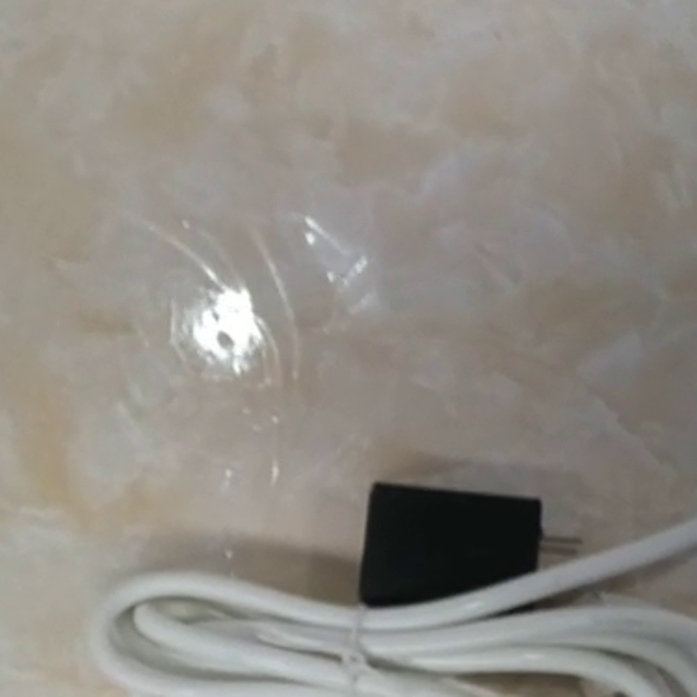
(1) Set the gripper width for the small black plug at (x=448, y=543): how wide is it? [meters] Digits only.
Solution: 0.028
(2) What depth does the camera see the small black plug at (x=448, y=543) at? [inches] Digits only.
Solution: 10.2
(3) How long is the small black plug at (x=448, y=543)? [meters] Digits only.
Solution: 0.049
